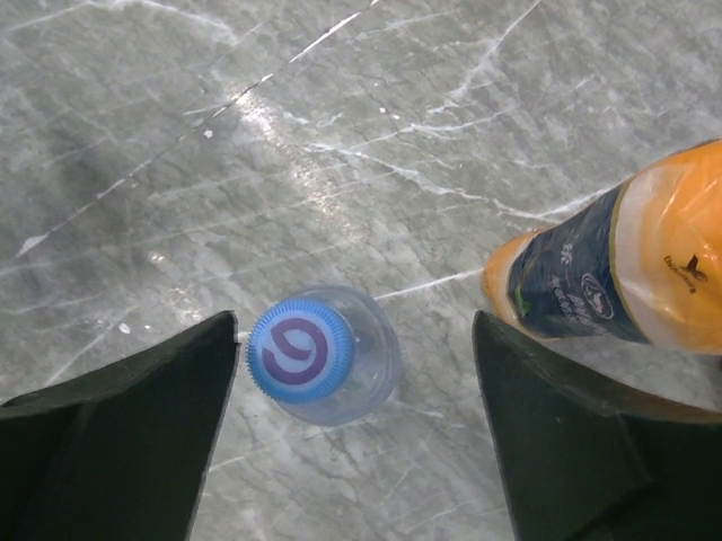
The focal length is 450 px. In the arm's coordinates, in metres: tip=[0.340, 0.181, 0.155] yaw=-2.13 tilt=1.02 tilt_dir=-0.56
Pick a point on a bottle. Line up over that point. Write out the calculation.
Bottle: pixel (322, 349)
Spot straight below the gripper: (353, 322)
Offset right in the picture ~ -0.009 m
Offset up in the picture ~ -0.008 m
Picture right, in the arm's axes = (cos(yaw), sin(yaw)) = (cos(-2.13), sin(-2.13)) = (-0.531, -0.848)
Picture up, in the arm's axes = (-sin(yaw), cos(yaw)) = (0.848, -0.531)
Move = offset right * picture right + offset up * picture up = -0.009 * (-0.531, -0.848) + (-0.008) * (0.848, -0.531) = (-0.002, 0.012) m
Goal = tip + move = (0.340, 0.181) + (-0.002, 0.012) = (0.338, 0.193) m
Distance to move = sqrt((-0.002)**2 + 0.012**2) = 0.012 m
Lined up already (within 0.02 m)? 0.012 < 0.02, so yes
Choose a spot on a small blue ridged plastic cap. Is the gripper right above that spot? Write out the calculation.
Small blue ridged plastic cap: pixel (299, 360)
Spot straight below the gripper: (353, 322)
Offset right in the picture ~ -0.016 m
Offset up in the picture ~ -0.011 m
Picture right, in the arm's axes = (cos(yaw), sin(yaw)) = (cos(-2.13), sin(-2.13)) = (-0.531, -0.848)
Picture up, in the arm's axes = (-sin(yaw), cos(yaw)) = (0.848, -0.531)
Move = offset right * picture right + offset up * picture up = -0.016 * (-0.531, -0.848) + (-0.011) * (0.848, -0.531) = (-0.001, 0.019) m
Goal = tip + move = (0.340, 0.181) + (-0.001, 0.019) = (0.339, 0.200) m
Distance to move = sqrt((-0.001)**2 + 0.019**2) = 0.019 m
Lined up (within 0.02 m)? 0.019 < 0.02, so yes
